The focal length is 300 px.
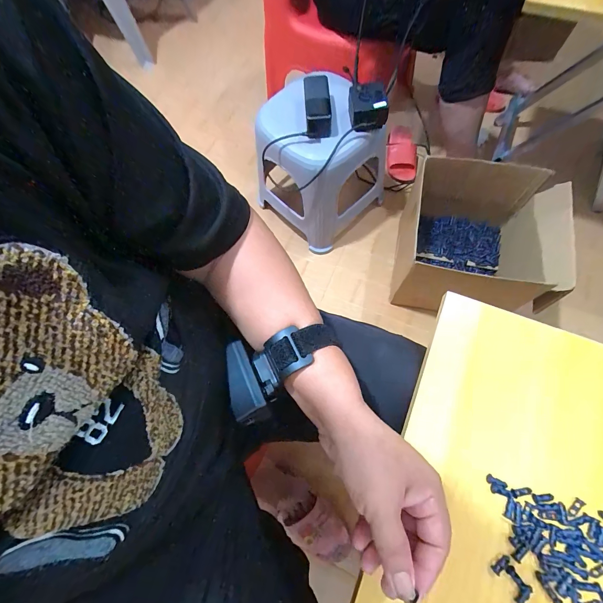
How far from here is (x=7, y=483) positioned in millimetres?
148

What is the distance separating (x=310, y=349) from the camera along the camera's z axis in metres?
0.239

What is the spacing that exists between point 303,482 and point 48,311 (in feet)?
2.097

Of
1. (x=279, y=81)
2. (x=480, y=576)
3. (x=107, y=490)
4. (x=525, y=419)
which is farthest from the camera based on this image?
(x=279, y=81)

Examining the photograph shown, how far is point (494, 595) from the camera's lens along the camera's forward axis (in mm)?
232

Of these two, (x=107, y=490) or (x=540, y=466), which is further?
(x=540, y=466)

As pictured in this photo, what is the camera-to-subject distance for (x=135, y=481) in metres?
0.213

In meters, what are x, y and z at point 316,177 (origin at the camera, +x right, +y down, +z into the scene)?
(0.037, -0.274, 0.676)

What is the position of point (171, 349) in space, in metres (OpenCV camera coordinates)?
(-0.110, 0.041, 0.260)

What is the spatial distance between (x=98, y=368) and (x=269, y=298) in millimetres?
126

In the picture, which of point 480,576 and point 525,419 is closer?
point 480,576

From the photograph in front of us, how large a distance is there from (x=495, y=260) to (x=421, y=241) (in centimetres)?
20.7

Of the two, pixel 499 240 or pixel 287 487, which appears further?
pixel 499 240

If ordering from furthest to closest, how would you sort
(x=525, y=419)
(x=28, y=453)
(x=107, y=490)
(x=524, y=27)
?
1. (x=524, y=27)
2. (x=525, y=419)
3. (x=107, y=490)
4. (x=28, y=453)

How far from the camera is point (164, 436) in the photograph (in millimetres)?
229

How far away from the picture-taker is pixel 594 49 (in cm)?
77.4

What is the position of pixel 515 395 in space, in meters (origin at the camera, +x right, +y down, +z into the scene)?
(0.202, 0.088, 0.279)

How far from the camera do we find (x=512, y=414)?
0.275 meters

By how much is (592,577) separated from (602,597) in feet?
0.043

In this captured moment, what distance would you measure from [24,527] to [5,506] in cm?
3.9

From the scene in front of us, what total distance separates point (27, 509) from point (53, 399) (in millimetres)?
75

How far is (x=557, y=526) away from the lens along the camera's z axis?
0.244m

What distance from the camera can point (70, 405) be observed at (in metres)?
0.166
